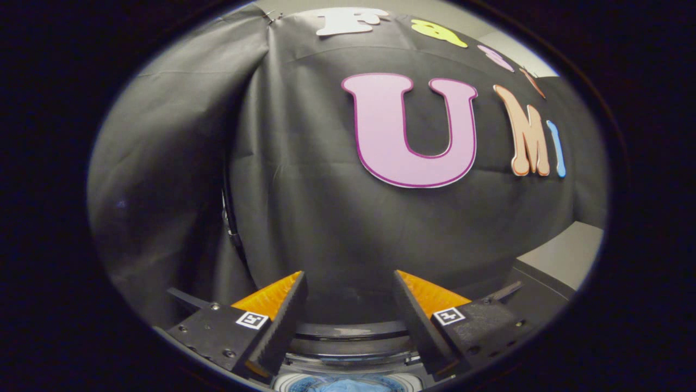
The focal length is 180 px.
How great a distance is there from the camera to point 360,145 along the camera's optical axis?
30.3 cm

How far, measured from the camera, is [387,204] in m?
0.315

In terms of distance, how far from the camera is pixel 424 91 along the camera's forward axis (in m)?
0.271

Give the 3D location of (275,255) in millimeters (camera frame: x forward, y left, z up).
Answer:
(329, 158, -124)

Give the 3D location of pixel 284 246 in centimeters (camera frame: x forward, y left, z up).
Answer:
(32.7, 13.5, -9.8)

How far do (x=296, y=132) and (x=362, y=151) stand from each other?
5.20 inches

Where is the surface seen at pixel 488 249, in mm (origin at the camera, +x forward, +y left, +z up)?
(313, -320, -123)

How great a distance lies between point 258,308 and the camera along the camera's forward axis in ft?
0.249

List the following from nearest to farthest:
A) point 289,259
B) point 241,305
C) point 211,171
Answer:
point 241,305
point 211,171
point 289,259

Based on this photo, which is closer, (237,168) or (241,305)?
(241,305)

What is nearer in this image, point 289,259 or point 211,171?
point 211,171

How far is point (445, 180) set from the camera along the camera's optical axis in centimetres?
30.3

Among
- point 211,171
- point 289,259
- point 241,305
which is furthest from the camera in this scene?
point 289,259

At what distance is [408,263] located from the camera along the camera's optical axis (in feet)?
1.075

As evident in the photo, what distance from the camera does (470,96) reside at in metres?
0.261

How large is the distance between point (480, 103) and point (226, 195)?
602 millimetres

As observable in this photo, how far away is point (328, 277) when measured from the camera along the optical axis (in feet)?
1.110

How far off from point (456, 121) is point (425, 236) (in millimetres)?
273

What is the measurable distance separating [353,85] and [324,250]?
37.4 cm

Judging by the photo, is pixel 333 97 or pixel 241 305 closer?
pixel 241 305

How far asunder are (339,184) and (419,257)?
226 mm

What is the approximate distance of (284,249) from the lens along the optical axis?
328 mm

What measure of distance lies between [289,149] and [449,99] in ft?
1.144
